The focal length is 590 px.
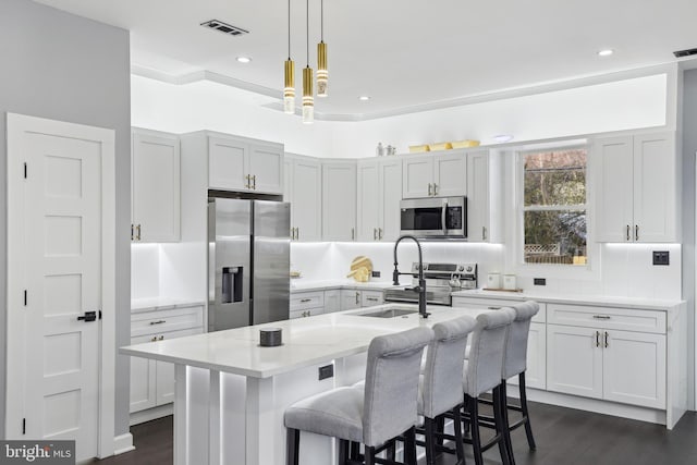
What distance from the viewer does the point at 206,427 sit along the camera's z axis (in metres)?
2.83

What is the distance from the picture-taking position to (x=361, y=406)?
273cm

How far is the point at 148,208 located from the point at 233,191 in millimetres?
800

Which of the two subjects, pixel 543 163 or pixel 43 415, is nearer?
pixel 43 415

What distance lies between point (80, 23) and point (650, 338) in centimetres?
484

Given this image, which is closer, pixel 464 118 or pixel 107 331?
pixel 107 331

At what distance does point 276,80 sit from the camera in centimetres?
561

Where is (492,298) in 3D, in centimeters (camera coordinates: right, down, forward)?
(136, 63, 552)

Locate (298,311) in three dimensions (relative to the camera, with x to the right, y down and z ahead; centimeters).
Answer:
(-52, 83, 612)

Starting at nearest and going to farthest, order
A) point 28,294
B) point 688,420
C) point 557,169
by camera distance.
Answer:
point 28,294
point 688,420
point 557,169

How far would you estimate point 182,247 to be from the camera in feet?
17.3

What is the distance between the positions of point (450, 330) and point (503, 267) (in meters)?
3.27

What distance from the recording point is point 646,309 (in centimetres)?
469

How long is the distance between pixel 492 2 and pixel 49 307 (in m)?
3.45

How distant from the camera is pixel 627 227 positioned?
5113 mm

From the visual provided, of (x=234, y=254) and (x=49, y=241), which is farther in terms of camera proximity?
(x=234, y=254)

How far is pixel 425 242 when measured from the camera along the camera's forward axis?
6684 millimetres

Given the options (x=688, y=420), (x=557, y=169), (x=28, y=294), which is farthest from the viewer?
(x=557, y=169)

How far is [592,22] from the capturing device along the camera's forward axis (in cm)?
408

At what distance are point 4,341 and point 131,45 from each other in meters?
2.41

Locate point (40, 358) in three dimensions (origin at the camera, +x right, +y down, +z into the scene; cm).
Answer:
(-193, 79, 368)

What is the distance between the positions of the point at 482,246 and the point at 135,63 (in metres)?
3.83

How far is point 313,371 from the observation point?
299 centimetres
